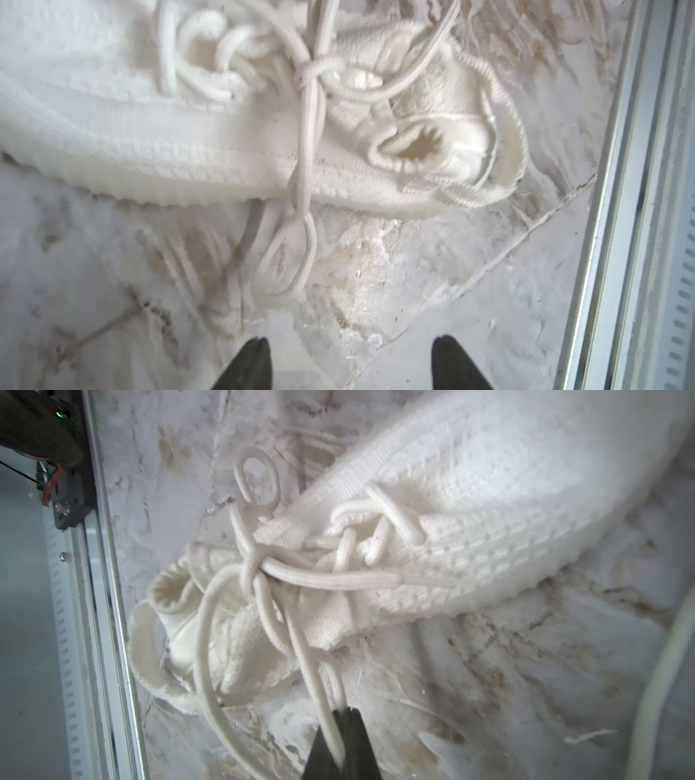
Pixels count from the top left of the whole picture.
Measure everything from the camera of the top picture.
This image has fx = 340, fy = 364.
I'm trying to aim at the knot @ (313, 70) — tell me the sideways and up/down shift. No need to be exact.
left: 12 mm, then up: 62 mm
How distant is the metal rail @ (638, 158) from the gripper fingertips? No need to be exact.
around 288 mm
Tell me whether the jaws would still fall short of the knot @ (313, 70) once pushed 30 mm along their axis.
yes
